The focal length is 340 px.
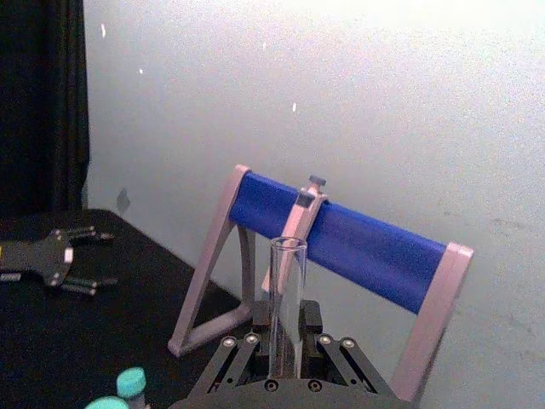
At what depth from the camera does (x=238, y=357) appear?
4.93 inches

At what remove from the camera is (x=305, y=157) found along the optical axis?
20.08 inches

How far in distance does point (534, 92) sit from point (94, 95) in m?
0.94

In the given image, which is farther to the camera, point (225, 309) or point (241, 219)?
point (225, 309)

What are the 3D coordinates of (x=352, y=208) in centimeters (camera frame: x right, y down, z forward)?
(11.5, 0.5, 47.3)

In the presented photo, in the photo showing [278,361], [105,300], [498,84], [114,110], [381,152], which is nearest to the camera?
[278,361]

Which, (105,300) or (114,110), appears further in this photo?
(114,110)

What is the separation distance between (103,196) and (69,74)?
0.33 metres

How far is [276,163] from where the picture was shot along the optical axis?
0.55 metres

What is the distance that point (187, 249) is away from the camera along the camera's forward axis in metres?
0.73

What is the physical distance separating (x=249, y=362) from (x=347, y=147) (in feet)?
1.26

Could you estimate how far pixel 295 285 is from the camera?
0.14 m

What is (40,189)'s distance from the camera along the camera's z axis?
0.95m

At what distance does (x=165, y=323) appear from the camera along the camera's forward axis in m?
0.53

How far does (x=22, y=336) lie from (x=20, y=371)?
0.206 ft

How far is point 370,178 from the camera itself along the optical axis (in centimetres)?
45.1

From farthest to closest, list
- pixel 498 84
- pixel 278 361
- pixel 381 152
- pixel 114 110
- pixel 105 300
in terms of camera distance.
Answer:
pixel 114 110, pixel 105 300, pixel 381 152, pixel 498 84, pixel 278 361

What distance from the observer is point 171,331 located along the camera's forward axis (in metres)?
0.52

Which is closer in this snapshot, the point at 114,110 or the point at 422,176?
the point at 422,176

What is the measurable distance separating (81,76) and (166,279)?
24.67 inches

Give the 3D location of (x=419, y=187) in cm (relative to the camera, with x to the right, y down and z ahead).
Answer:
(18.3, -2.2, 41.1)

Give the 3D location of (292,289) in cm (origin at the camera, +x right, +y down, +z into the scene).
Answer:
(0.9, 3.6, 14.1)

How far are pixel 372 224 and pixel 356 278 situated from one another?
5.7cm
